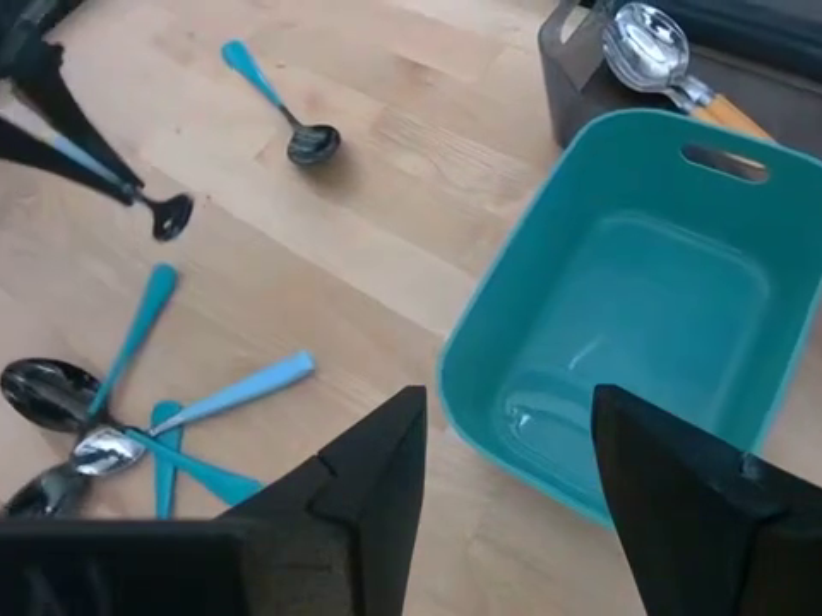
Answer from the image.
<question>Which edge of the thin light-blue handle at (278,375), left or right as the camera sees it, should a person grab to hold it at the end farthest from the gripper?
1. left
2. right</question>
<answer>1</answer>
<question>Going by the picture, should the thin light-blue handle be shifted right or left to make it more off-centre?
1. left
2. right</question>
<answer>1</answer>
